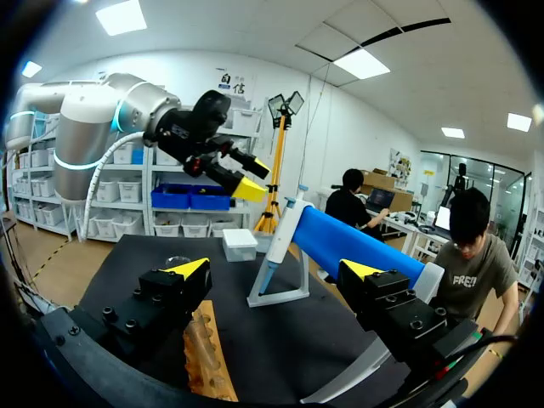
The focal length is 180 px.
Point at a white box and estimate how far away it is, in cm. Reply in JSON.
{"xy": [239, 241], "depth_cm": 57.5}
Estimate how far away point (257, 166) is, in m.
0.307
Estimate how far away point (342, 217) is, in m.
1.482
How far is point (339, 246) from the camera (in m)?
0.217
